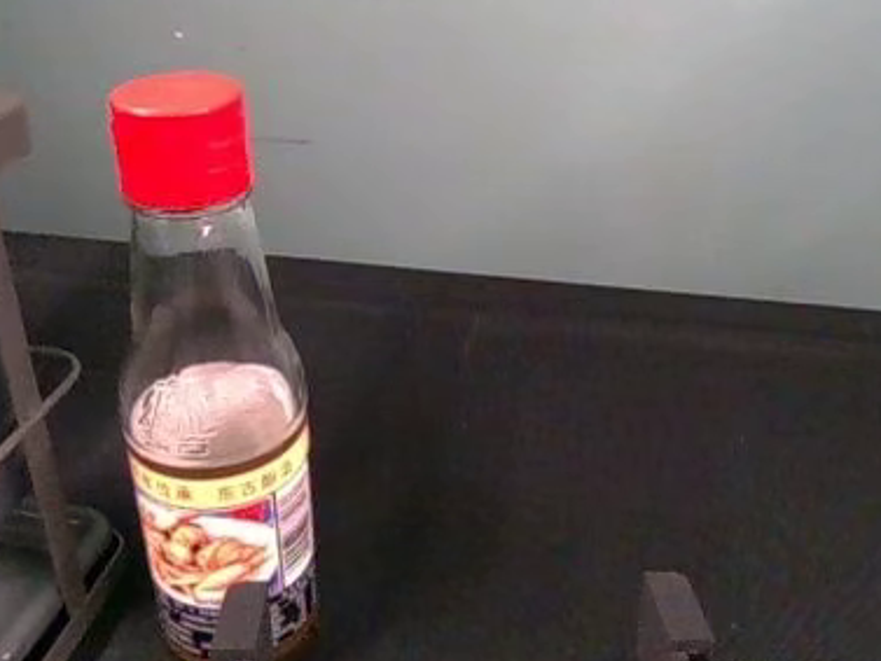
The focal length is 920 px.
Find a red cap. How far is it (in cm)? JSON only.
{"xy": [178, 124], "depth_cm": 19.6}
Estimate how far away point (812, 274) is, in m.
0.781
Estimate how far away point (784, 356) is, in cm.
42.3
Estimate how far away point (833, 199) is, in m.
0.747
